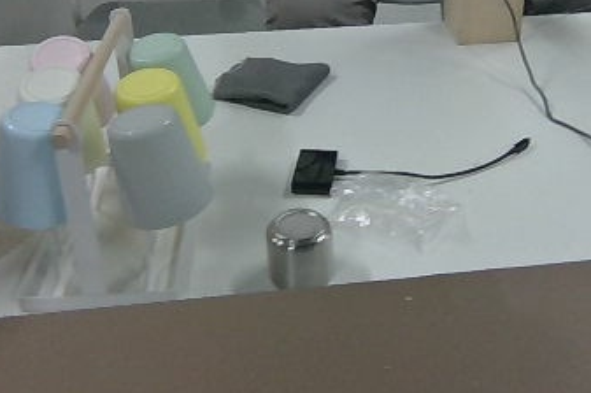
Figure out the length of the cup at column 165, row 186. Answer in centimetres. 9.4 centimetres
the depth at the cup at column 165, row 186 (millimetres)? 626 millimetres
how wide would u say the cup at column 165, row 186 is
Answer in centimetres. 6.2 centimetres
